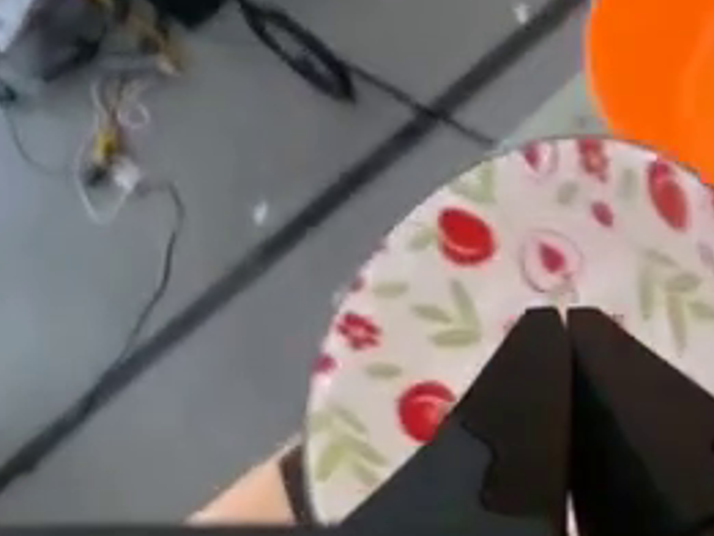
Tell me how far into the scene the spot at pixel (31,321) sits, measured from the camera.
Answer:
about 240 cm
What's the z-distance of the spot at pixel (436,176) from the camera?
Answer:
about 170 cm
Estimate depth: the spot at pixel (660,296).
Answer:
about 22 cm
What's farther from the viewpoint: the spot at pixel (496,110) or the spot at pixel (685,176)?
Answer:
the spot at pixel (496,110)
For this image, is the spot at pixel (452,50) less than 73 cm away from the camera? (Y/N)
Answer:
N
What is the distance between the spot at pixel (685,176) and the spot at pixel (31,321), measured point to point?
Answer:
about 239 cm
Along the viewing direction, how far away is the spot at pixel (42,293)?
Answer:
about 243 cm
